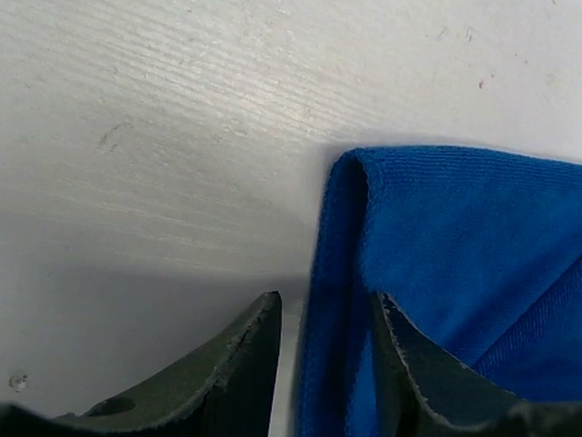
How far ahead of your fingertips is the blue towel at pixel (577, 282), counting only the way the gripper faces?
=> about 43 millimeters
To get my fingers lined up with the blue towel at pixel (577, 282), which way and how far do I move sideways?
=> right by 107 millimeters
